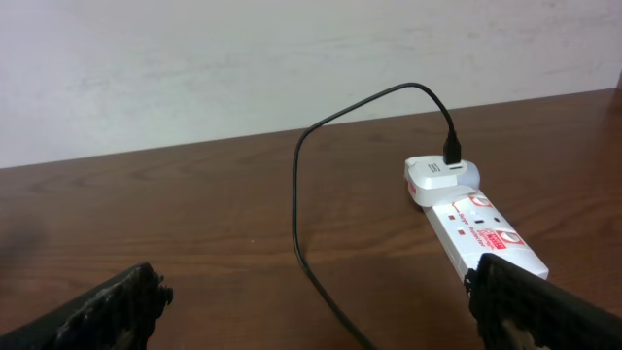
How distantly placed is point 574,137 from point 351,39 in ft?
1.202

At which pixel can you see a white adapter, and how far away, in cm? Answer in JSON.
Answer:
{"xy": [441, 177], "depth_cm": 32.0}

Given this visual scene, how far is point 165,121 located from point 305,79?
0.283m

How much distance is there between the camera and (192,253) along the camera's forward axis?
35.9cm

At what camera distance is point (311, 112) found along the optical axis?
0.603m

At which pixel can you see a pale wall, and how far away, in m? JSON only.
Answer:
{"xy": [243, 67], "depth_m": 0.561}

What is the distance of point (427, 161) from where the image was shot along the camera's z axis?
341 mm

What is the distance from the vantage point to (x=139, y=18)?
0.519 meters

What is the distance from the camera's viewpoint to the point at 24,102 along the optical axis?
589mm

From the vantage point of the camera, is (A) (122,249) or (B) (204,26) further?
(B) (204,26)

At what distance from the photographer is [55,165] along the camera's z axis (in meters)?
0.642

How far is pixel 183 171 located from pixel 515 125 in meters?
0.548

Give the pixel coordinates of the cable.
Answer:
(295,203)

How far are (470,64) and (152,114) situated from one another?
597mm

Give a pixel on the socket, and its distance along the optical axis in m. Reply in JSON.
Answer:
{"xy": [482, 228], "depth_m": 0.290}

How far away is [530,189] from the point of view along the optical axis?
1.202 feet

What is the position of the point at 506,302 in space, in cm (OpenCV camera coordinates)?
(4.9, 3.2, 7.7)

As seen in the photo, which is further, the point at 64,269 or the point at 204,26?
the point at 204,26

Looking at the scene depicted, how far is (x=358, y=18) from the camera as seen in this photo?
523 mm

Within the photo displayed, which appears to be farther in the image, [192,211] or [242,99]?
[242,99]

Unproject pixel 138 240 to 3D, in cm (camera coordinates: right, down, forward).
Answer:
(-21.3, 8.4, 39.4)
